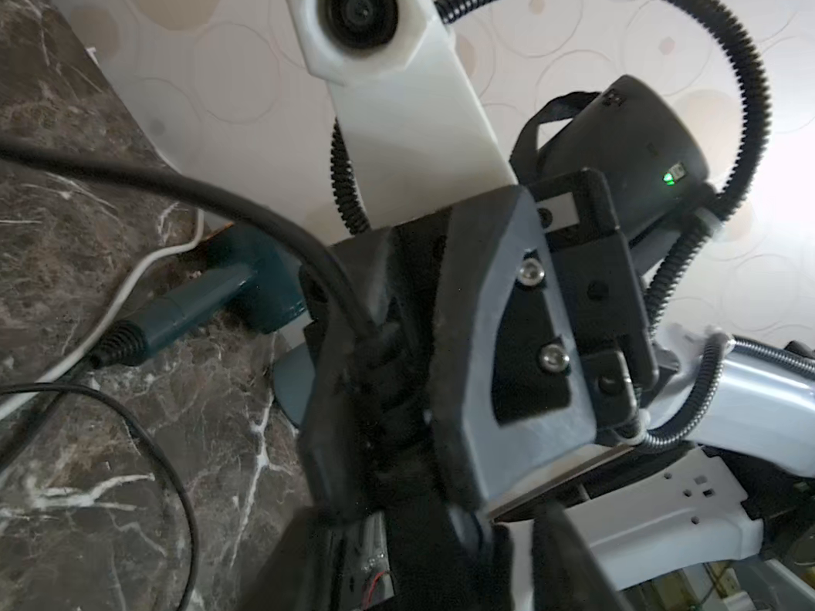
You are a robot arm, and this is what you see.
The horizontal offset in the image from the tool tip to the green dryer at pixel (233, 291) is 17.4cm left.
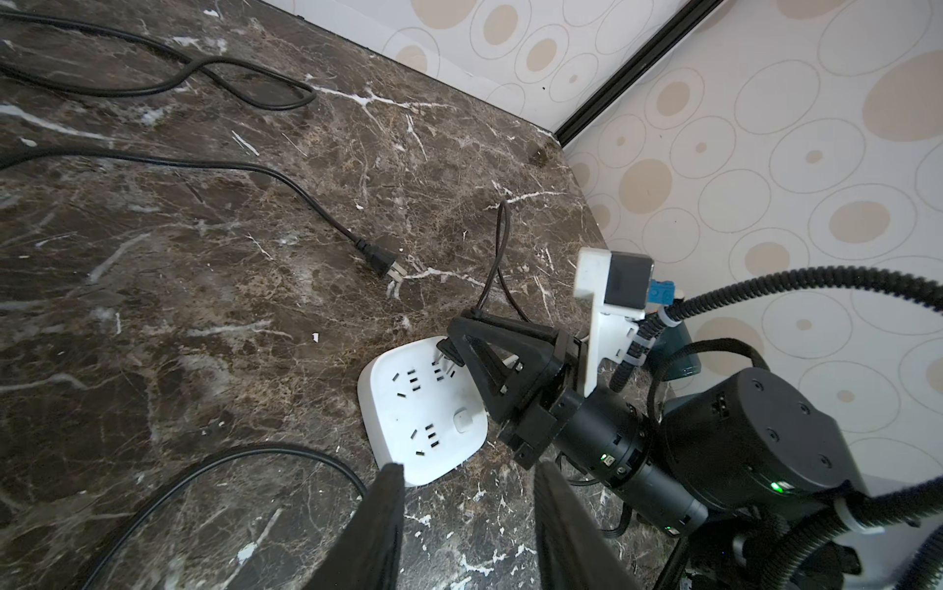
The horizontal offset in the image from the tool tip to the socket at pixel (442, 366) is 2.2cm left.
